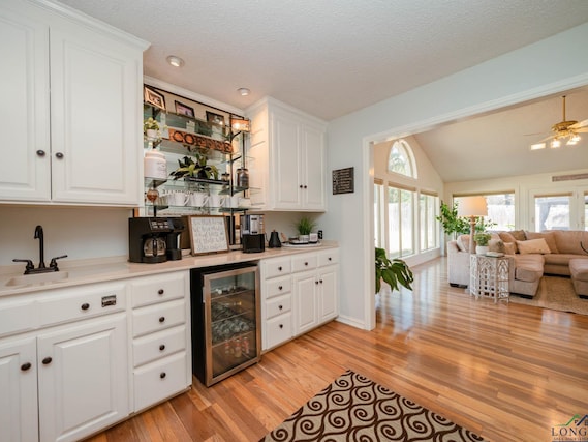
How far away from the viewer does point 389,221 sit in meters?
5.44

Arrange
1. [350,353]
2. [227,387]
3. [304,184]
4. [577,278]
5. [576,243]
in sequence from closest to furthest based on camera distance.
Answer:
[227,387]
[350,353]
[304,184]
[577,278]
[576,243]

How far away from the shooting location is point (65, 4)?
139 cm

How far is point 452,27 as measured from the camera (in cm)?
162

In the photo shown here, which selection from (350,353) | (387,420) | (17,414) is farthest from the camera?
(350,353)

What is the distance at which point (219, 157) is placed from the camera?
8.46 feet

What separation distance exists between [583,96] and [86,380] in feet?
25.5

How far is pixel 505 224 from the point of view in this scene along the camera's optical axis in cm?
732

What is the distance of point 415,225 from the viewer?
653 cm

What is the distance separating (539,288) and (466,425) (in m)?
4.27

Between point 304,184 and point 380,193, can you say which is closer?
point 304,184

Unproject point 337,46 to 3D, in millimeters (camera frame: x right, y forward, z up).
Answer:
(320, 1767, 1301)

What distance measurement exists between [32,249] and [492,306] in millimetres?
5078

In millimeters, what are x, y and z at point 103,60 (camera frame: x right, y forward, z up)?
(-1266, 1558, 1065)

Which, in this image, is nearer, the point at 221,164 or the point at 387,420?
the point at 387,420

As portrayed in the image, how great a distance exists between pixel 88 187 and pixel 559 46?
3366 millimetres

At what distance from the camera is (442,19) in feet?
5.10

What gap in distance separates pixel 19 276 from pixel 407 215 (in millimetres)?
6805

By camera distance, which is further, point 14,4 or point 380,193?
point 380,193

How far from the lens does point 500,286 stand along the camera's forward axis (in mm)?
3645

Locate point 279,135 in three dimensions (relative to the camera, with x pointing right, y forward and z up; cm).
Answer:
(-16, 259, 94)

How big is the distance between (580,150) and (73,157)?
933 centimetres

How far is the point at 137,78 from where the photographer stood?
1.68 meters
